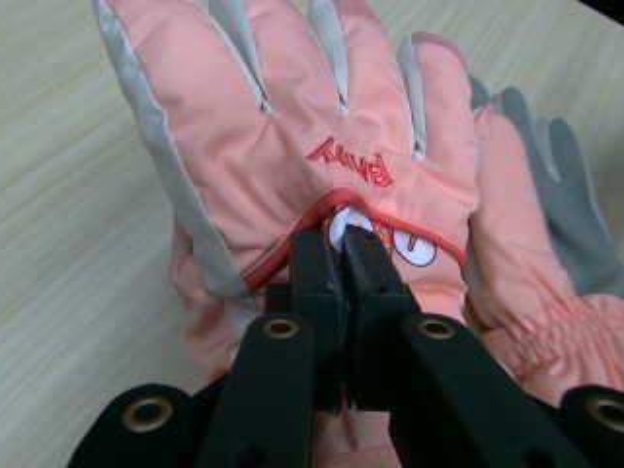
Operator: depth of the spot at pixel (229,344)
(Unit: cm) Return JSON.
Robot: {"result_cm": 11.9}
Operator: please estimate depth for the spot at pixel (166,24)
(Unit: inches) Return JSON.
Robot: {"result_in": 4.5}
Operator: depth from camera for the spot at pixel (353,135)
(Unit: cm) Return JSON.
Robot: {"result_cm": 13.4}
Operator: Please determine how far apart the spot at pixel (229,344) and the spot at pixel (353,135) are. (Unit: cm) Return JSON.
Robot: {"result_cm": 7.4}
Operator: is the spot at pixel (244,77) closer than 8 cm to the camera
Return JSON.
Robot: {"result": false}
